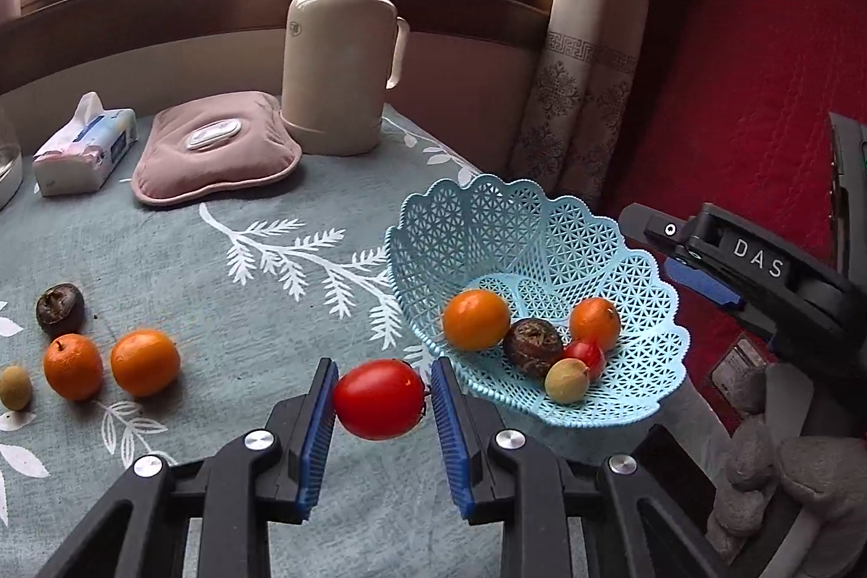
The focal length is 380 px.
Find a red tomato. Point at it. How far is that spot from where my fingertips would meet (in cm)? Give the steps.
Where the fingertips would meet: at (383, 370), depth ≈ 13.1 cm
Red tomato: at (379, 399), depth ≈ 10.5 cm
Ahead = object depth - fingertip depth = 10.5 - 13.1 = -2.6 cm
Right of the fingertips ≈ -0.1 cm
Down from the fingertips ≈ 0.2 cm
Total distance = √(ahead² + right² + down²) = √((-2.6)² + (-0.1)² + 0.2²) = 2.6 cm
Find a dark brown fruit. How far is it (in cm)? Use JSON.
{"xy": [533, 344], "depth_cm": 21.0}
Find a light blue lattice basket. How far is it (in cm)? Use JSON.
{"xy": [492, 234], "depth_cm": 29.9}
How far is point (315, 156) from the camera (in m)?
0.40
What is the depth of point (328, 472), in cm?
16.6
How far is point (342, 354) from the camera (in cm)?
22.0
